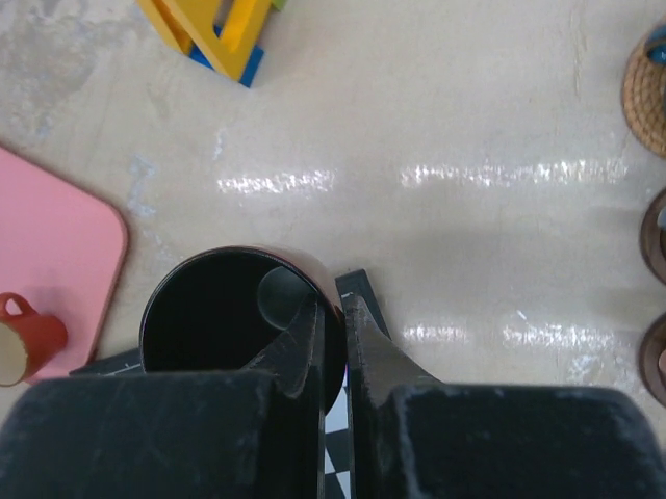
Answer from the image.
Is point (77, 75) further back in the scene than point (342, 52)?
(A) Yes
(B) No
(A)
Let me know the depth of point (508, 422).
(A) 3.2cm
(B) 1.5cm
(C) 6.6cm
(A)
quick q: point (406, 58) under 60cm from the cam?
(A) No
(B) Yes
(B)
Not the pixel distance, the real one: how far is point (571, 123) from point (436, 46)?
(A) 21.9cm
(B) 11.3cm
(C) 5.8cm
(B)
